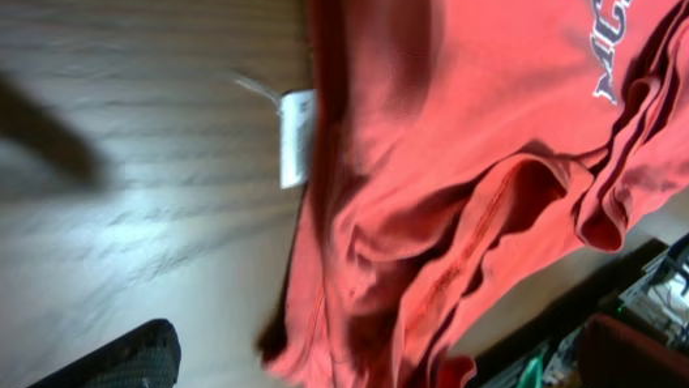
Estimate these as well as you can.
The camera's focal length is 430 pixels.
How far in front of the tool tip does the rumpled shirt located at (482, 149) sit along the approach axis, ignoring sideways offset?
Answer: ~84 mm
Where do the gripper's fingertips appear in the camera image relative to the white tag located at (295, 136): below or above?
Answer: below
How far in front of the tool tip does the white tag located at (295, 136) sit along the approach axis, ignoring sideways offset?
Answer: ~54 mm
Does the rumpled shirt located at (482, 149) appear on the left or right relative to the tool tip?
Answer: right
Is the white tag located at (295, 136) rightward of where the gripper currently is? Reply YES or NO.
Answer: NO
